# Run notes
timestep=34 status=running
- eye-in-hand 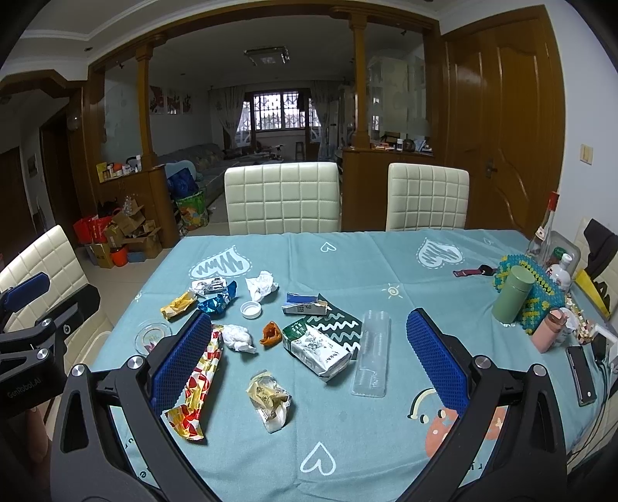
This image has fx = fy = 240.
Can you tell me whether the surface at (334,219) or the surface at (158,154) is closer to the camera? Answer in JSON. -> {"estimate": "surface at (334,219)"}
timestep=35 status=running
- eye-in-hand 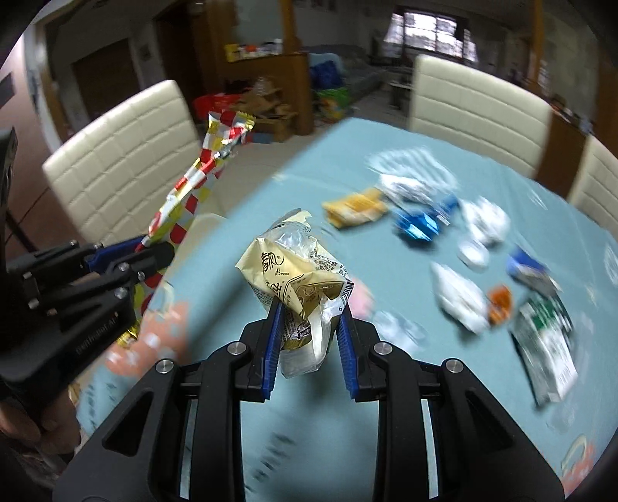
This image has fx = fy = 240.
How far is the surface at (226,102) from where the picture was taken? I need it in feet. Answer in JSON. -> {"estimate_ft": 6}
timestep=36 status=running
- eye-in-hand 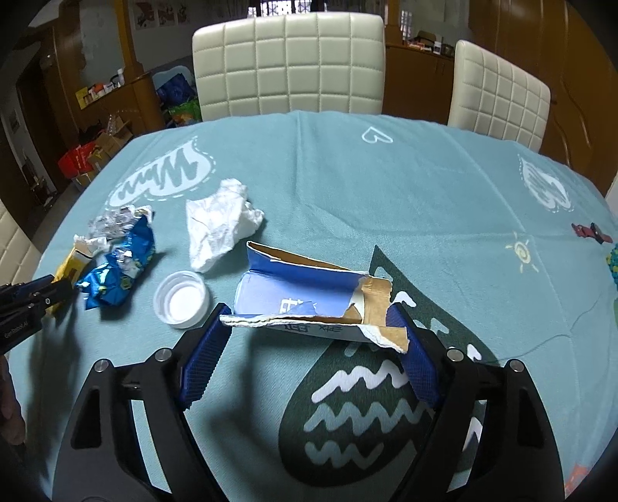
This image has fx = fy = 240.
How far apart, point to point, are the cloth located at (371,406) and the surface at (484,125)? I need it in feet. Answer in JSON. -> {"estimate_ft": 2}
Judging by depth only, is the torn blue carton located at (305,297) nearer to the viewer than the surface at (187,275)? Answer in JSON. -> {"estimate": true}
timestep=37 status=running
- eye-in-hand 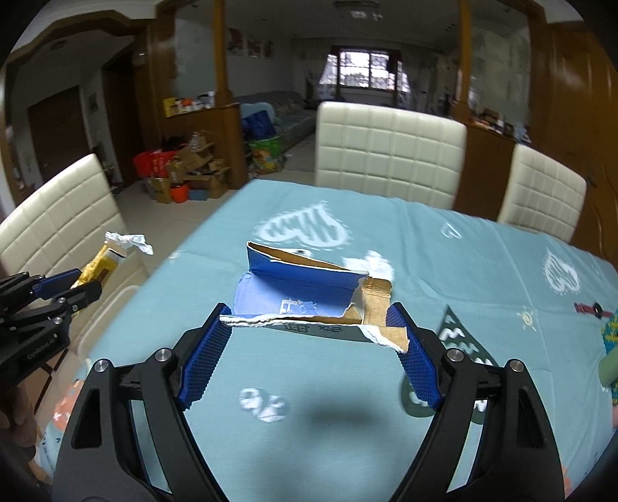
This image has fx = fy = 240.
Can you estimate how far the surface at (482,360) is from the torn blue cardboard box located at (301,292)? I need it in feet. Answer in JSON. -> {"estimate_ft": 1}
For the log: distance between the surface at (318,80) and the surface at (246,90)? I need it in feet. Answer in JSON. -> {"estimate_ft": 8}
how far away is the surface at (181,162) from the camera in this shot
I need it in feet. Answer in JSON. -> {"estimate_ft": 6}
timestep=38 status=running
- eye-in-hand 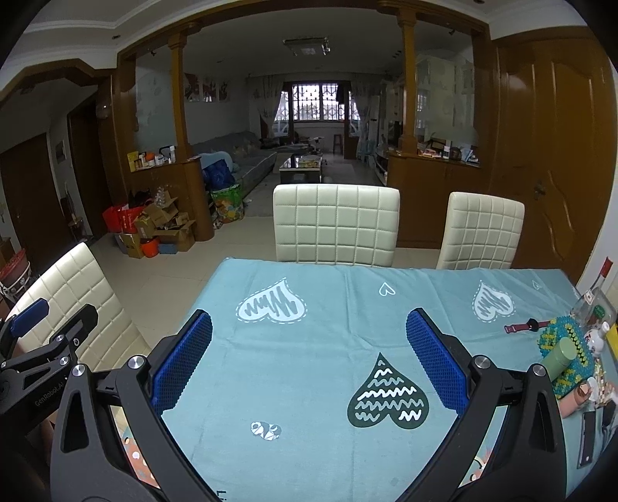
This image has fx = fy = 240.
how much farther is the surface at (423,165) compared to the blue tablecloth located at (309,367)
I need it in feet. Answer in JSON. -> {"estimate_ft": 4}
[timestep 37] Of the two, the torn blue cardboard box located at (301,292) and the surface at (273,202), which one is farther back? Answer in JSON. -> {"estimate": "surface at (273,202)"}
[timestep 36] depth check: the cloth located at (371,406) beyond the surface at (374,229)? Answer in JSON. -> {"estimate": false}
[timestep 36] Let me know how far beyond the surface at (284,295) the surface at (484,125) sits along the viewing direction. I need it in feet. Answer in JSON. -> {"estimate_ft": 1}
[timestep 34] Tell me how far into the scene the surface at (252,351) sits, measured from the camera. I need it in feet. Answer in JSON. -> {"estimate_ft": 1}
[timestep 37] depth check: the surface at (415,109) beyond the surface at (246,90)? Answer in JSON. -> {"estimate": true}
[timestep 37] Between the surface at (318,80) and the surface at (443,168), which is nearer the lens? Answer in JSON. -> {"estimate": "surface at (443,168)"}
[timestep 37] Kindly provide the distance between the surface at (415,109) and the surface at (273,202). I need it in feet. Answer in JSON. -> {"estimate_ft": 18}
